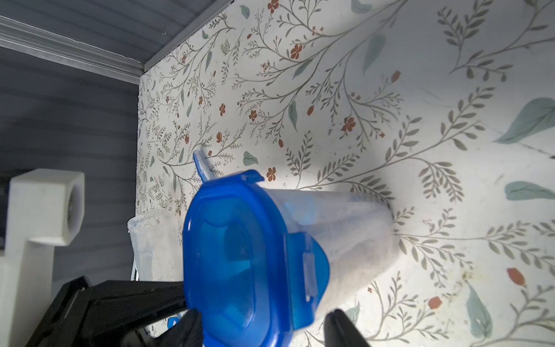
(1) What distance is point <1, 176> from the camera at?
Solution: 0.100 m
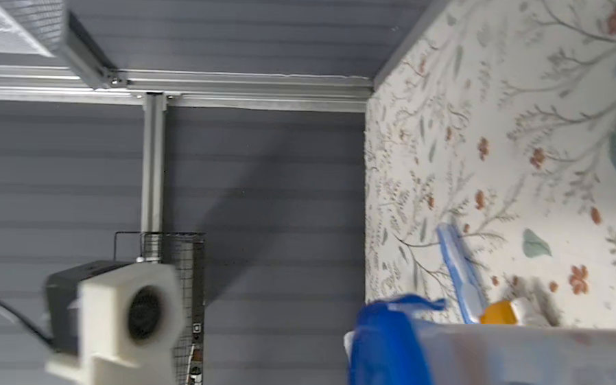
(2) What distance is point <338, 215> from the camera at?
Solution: 0.840 m
